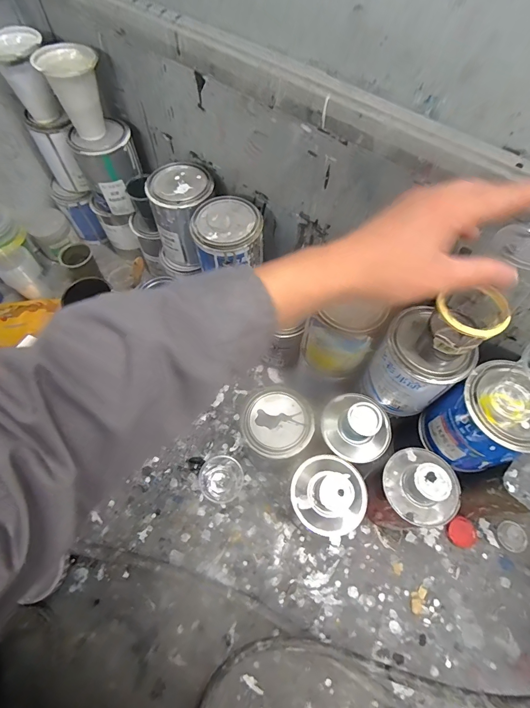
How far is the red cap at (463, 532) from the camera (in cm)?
56.2
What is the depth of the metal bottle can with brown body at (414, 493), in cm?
51.6
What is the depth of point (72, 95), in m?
0.531
